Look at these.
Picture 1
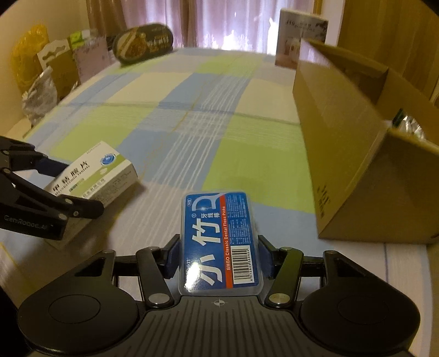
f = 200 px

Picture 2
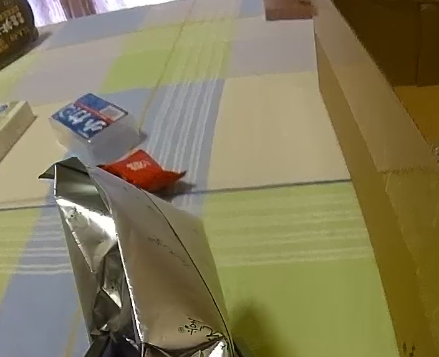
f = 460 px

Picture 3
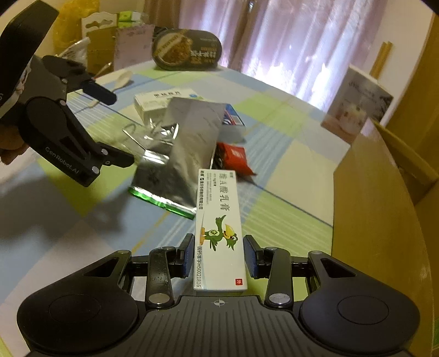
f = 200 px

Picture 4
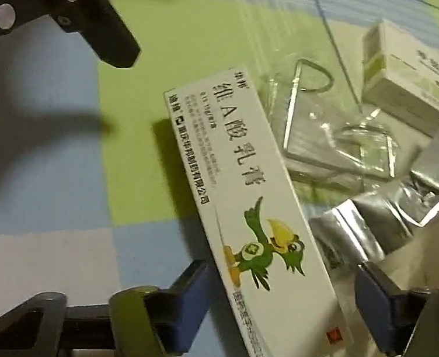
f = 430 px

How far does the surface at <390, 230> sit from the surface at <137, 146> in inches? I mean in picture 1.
Roughly 13.1 inches
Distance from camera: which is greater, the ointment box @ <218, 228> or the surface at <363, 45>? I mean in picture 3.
The surface at <363, 45>
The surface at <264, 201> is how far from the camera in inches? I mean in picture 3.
Roughly 10.2 inches
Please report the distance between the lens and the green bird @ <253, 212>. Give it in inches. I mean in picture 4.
Roughly 6.1 inches
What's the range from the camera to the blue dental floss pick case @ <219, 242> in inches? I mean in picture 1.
Roughly 4.9 inches
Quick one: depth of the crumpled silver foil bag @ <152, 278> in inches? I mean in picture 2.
Roughly 4.4 inches
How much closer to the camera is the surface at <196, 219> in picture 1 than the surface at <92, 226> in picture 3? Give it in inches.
1.9 inches
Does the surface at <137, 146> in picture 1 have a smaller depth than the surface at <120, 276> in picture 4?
No
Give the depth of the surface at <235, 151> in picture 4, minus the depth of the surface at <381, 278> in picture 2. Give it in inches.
-4.6 inches
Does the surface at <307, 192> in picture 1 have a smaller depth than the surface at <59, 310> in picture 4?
No
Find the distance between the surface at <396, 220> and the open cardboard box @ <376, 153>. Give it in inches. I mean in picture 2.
Roughly 1.6 inches
